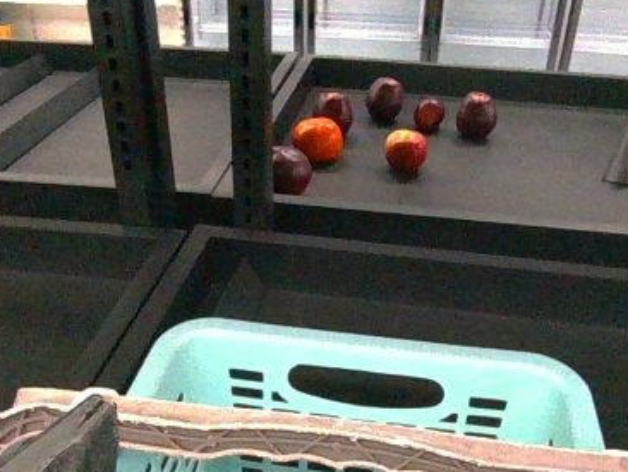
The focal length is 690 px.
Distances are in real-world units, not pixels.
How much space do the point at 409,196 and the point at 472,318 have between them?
0.36m

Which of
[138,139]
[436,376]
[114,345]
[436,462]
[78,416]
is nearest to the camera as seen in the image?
[78,416]

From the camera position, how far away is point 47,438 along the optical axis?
0.09 metres

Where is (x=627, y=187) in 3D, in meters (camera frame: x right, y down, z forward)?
(0.543, -0.083, 1.177)

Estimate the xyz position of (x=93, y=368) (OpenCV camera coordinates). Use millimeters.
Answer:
(-206, 124, 639)

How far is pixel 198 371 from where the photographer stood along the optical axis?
50.0 cm

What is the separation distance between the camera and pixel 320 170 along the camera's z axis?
1.25m

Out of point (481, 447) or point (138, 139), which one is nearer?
point (481, 447)

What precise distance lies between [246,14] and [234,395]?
41.8cm

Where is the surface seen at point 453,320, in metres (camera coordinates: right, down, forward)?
(0.169, 0.102, 0.822)

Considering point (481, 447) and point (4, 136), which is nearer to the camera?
point (481, 447)

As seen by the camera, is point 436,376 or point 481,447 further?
point 436,376

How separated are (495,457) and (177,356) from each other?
0.830 ft

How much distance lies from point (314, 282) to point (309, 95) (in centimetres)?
81.3

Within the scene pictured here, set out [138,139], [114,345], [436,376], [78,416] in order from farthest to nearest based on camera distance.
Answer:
[138,139] > [114,345] > [436,376] > [78,416]

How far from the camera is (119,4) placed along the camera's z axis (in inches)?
29.75

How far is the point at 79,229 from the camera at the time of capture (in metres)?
0.89

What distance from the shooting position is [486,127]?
1.35 meters

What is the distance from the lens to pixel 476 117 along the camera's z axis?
4.416ft

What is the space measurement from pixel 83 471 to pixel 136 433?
26.5 centimetres

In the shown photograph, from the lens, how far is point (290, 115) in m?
1.40

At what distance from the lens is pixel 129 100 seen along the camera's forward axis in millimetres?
811

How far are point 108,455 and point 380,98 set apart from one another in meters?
1.43
